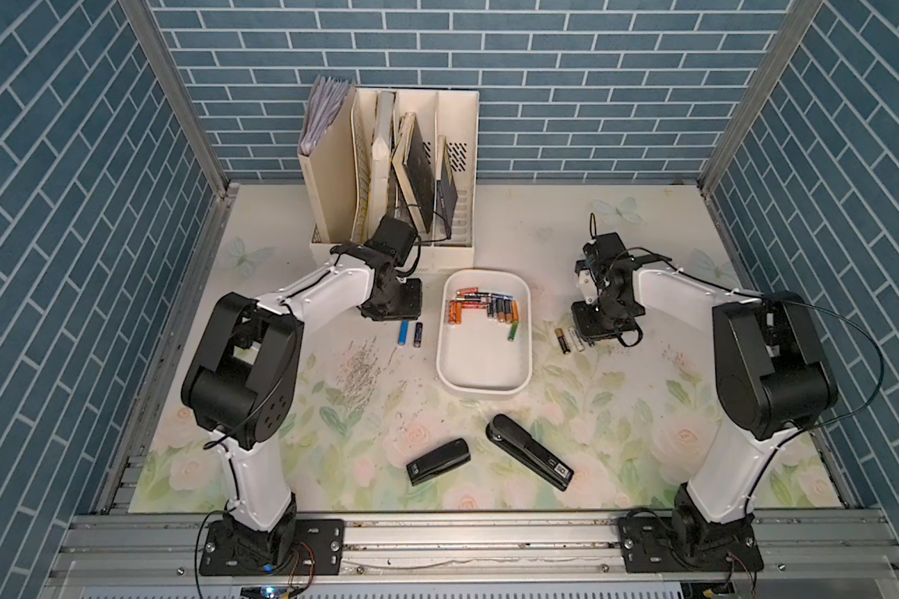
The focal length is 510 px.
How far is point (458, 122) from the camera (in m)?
1.072
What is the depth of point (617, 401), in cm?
90.1
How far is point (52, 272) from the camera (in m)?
0.734
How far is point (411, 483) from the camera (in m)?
0.807
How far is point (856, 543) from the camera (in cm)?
76.9
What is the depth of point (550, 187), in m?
1.250
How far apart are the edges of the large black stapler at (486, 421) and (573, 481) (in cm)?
15.8
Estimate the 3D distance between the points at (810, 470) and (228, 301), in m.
0.928
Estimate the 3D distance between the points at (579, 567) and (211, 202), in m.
1.071
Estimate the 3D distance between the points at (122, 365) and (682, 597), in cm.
95.5
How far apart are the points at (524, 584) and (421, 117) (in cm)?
82.8
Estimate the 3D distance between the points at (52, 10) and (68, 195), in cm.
26.6
